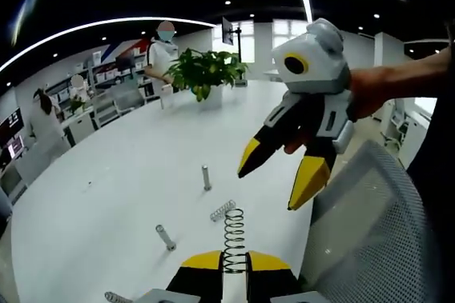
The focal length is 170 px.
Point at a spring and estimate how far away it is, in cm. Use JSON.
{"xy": [219, 213], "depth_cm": 30.3}
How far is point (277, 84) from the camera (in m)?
1.526
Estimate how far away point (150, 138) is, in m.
0.585
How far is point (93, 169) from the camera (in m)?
0.440
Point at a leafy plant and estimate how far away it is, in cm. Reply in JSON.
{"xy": [198, 70], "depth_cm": 64.4}
